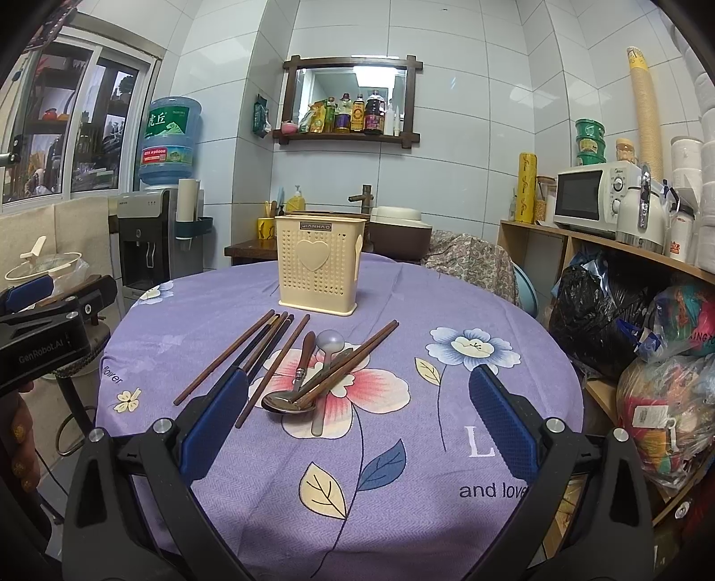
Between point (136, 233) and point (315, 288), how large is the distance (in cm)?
93.2

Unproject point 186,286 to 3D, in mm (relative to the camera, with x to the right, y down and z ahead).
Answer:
(-369, -5, 510)

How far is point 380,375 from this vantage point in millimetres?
296

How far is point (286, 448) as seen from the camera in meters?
0.185

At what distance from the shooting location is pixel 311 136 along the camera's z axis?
4.076ft

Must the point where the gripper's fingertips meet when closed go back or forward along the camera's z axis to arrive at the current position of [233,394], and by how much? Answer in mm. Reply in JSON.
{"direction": "back", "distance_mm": 39}

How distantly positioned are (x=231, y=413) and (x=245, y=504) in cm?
10.7

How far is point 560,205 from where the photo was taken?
878 mm

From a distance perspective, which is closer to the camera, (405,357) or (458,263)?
(405,357)

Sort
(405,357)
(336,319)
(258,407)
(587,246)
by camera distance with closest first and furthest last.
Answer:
(258,407) → (405,357) → (336,319) → (587,246)

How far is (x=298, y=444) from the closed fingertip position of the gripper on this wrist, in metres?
0.117

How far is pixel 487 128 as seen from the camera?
3.901 ft

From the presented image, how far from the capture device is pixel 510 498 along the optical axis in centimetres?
13.1

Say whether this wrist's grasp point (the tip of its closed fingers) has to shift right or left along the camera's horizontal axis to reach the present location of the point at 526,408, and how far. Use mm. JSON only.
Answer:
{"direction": "right", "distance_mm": 55}

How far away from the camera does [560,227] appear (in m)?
0.910

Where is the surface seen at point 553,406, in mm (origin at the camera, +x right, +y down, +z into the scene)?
(216, 131, 228)

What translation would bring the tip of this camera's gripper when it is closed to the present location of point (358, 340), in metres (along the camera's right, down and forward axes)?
(-0.001, 0.034, 0.242)

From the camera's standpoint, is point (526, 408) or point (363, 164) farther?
point (363, 164)

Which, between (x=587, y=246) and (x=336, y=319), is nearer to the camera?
(x=336, y=319)

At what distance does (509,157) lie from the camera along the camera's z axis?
47.99 inches

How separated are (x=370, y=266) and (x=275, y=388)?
1.835ft

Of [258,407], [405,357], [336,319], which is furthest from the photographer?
[336,319]

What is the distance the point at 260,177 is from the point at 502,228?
4.278 ft

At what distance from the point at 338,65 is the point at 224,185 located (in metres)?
0.918

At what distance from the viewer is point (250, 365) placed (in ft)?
0.941

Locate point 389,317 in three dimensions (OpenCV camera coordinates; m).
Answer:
(0.052, 0.048, 0.454)

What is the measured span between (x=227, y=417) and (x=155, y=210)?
1.051 meters
